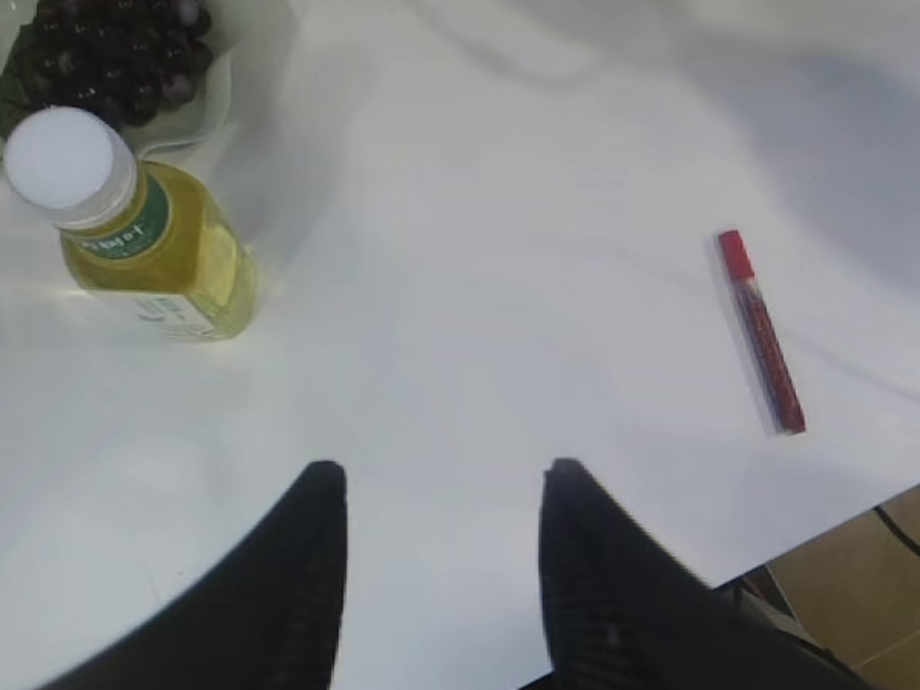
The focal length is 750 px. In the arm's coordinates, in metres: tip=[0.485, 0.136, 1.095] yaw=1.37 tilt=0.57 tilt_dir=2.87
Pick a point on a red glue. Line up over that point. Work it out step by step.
Red glue: at (762, 354)
Where the gripper would land: (408, 480)
Gap right in the picture ≈ 0.217 m
Gap up in the picture ≈ 0.079 m
Picture right, in the arm's axes = (cos(yaw), sin(yaw)) = (cos(1.37), sin(1.37)) = (0.199, 0.980)
Picture up, in the arm's axes = (-sin(yaw), cos(yaw)) = (-0.980, 0.199)
Move = gap right × picture right + gap up × picture up = 0.217 × (0.199, 0.980) + 0.079 × (-0.980, 0.199) = (-0.034, 0.228) m
Goal = tip + move = (0.485, 0.136) + (-0.034, 0.228) = (0.451, 0.364) m
Distance to move = √((-0.034)² + 0.228²) = 0.231 m
Already lined up (within 0.02 m)? 0.231 ≥ 0.02, so no
